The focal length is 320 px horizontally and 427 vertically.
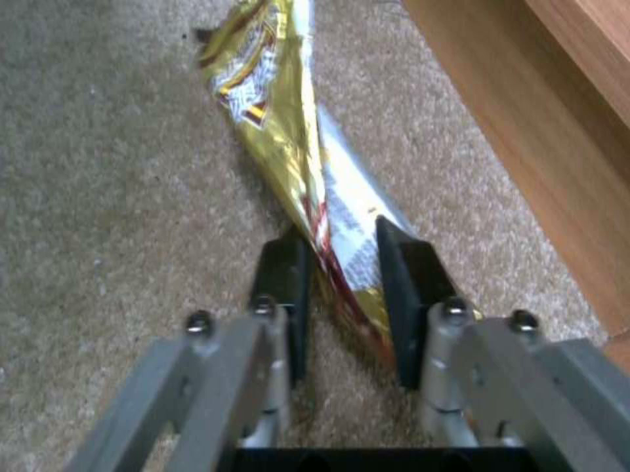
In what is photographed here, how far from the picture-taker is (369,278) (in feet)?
0.393

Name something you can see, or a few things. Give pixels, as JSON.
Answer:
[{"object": "yellow snack wrapper", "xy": [276, 98]}]
